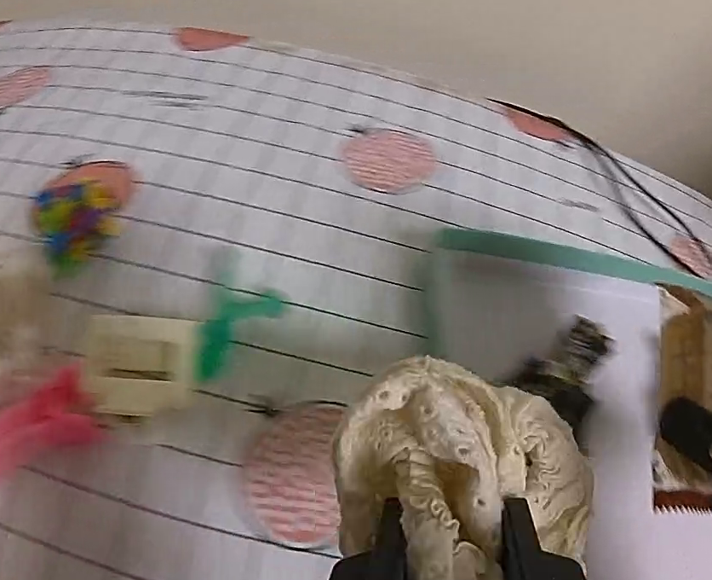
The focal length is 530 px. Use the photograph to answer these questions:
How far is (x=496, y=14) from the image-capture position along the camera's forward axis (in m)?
0.412

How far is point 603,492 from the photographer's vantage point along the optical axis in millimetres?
229

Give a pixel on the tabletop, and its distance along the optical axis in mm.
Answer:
[198,77], 375 mm

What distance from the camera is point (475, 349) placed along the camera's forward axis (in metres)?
0.266

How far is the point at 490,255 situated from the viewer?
0.947 ft

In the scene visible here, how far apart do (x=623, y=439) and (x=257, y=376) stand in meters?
0.196

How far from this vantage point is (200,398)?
22.9 cm

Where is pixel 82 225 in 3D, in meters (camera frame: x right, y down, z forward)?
(-0.140, -0.037, 0.241)

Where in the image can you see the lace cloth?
(462,452)

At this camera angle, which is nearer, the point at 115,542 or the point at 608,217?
the point at 115,542

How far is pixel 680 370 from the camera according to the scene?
17.7cm

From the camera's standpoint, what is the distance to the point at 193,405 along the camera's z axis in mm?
226

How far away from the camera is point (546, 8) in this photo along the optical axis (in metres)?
0.394

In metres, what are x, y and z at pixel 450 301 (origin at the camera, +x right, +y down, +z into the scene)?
(0.051, 0.006, 0.280)

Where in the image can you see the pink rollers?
(2,443)

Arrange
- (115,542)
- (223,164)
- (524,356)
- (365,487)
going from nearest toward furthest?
(365,487) < (115,542) < (524,356) < (223,164)

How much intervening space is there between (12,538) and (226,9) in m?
0.457

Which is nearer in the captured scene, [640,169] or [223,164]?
[223,164]

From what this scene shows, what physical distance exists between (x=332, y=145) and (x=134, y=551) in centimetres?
27.0

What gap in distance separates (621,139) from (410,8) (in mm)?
245
